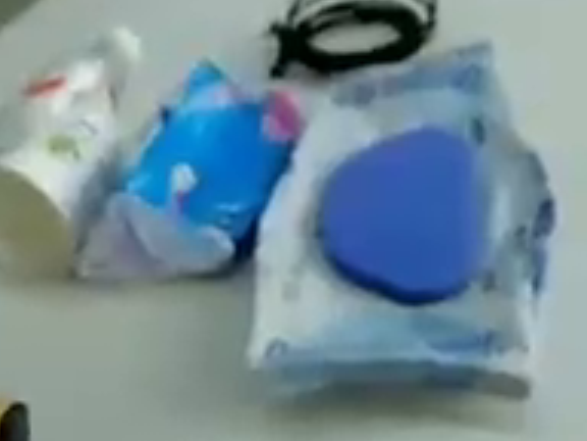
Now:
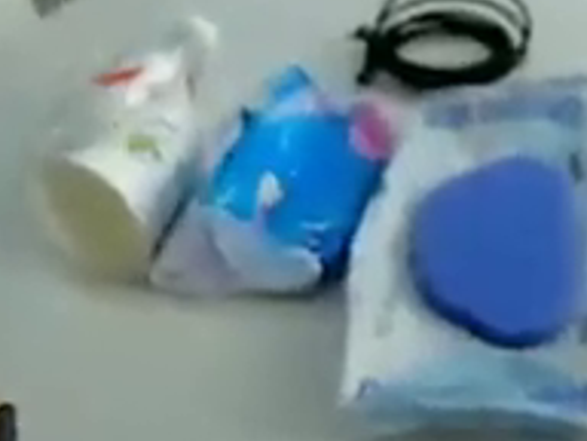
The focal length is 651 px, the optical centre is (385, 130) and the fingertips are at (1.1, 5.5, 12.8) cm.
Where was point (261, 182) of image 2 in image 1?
[175, 170]
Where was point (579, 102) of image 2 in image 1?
[479, 69]
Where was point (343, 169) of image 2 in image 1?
[256, 154]
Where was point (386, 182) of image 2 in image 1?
[294, 161]
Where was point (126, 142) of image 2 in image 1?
[48, 143]
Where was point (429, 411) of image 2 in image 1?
[333, 367]
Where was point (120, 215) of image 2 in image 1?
[46, 214]
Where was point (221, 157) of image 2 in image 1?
[142, 155]
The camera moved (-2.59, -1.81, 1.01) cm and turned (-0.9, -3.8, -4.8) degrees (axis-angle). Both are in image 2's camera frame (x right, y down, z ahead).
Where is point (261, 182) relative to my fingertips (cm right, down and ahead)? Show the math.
In image 1: (175, 170)
Lens distortion: too large to triangulate
Depth by eye ≈ 30.5 cm
Right of the camera = (x - centre x) × depth / focal length = (261 - 385) × 30.5 / 651 = -5.8 cm
Down from the camera = (y - centre y) × depth / focal length = (182 - 130) × 30.5 / 651 = 2.4 cm
From the fingertips = (right, down, depth) - fingertips = (-5.8, 2.4, 30.5) - (1.1, 5.5, 12.8) = (-6.9, -3.1, 17.7) cm
Between the fingers? no
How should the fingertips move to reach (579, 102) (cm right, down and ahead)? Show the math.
In image 1: (479, 69)
Lens distortion: too large to triangulate
Depth by eye ≈ 34.0 cm
Right of the camera ≈ 10.5 cm
Down from the camera ≈ -1.5 cm
From the fingertips = (right, down, depth) - fingertips = (10.5, -1.5, 34.0) - (1.1, 5.5, 12.8) = (9.4, -7.0, 21.2) cm
Between the fingers? no
